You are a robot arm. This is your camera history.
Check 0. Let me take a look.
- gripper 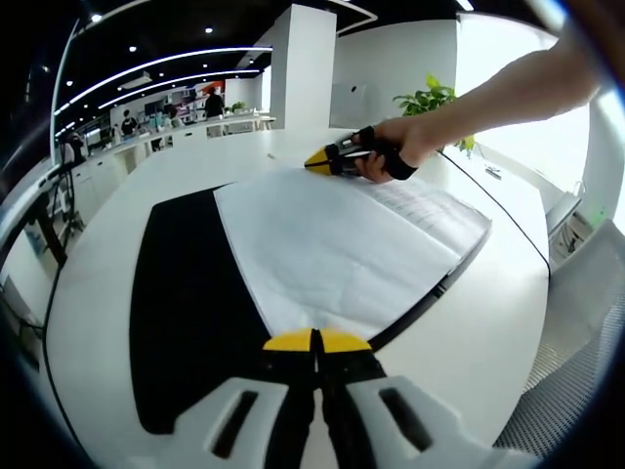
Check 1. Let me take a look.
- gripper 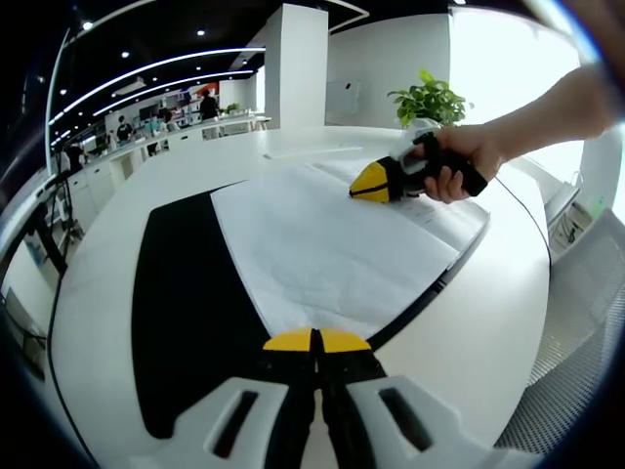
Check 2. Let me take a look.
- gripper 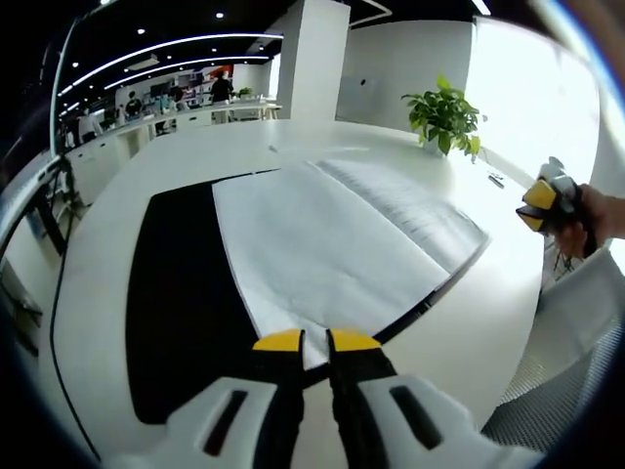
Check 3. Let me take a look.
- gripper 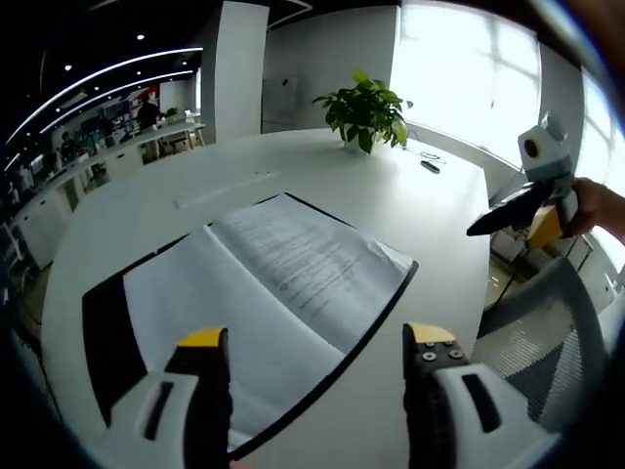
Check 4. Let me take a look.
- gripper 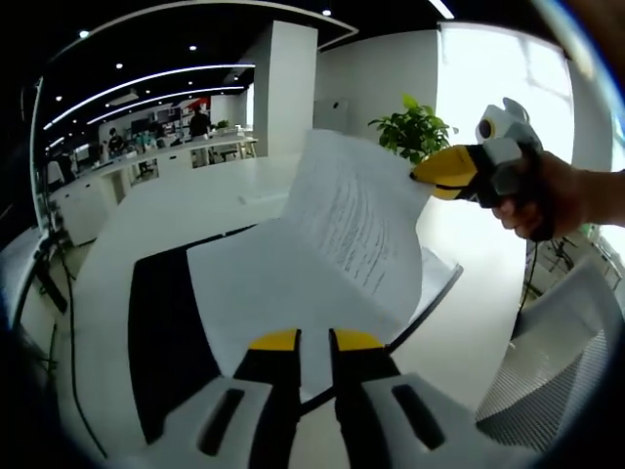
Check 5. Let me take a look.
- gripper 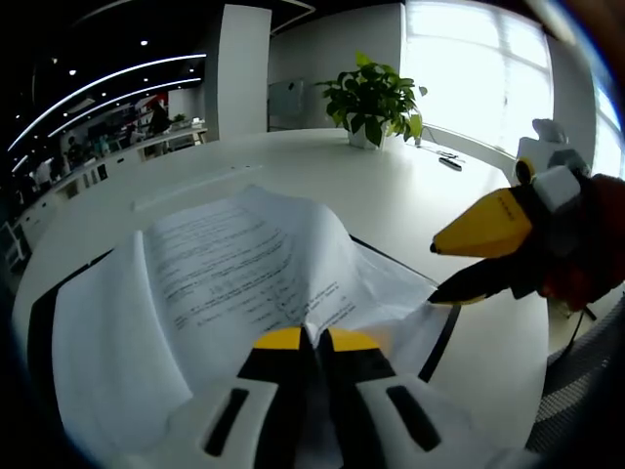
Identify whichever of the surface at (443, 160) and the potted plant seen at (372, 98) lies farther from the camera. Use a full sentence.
Comparing the potted plant seen at (372, 98) and the surface at (443, 160), the more distant object is the surface at (443, 160).

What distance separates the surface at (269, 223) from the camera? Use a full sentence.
In this image, the depth of the surface at (269, 223) is roughly 8.9in.

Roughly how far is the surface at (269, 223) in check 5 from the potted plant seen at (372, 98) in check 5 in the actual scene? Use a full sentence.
The direct distance between the surface at (269, 223) in check 5 and the potted plant seen at (372, 98) in check 5 works out to 22.7in.

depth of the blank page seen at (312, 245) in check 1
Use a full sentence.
Seen from the camera, the blank page seen at (312, 245) in check 1 lies at a depth of 7.5in.

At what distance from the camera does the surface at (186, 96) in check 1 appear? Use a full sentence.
The camera sees the surface at (186, 96) in check 1 at a depth of 128.1in.

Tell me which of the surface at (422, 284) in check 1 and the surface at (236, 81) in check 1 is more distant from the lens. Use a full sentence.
When the surface at (422, 284) in check 1 and the surface at (236, 81) in check 1 are compared by camera distance, the farther is the surface at (236, 81) in check 1.

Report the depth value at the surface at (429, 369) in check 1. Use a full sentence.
Along the camera's viewing axis, the surface at (429, 369) in check 1 is 3.8in out.

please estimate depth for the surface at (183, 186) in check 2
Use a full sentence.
Looking through the camera, the surface at (183, 186) in check 2 is about 11.4in away.

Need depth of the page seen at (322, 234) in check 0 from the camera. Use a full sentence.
The page seen at (322, 234) in check 0 appears at a camera distance of 8.1in.

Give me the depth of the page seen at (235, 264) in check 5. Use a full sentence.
The page seen at (235, 264) in check 5 is at a depth of 6.5in.

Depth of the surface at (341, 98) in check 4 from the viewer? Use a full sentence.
Relative to the camera, the surface at (341, 98) in check 4 sits at a depth of 111.7in.

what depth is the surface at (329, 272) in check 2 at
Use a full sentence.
The surface at (329, 272) in check 2 is at a depth of 7.1in.

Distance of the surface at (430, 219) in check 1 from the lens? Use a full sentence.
The distance between the lens and the surface at (430, 219) in check 1 is 8.8in.

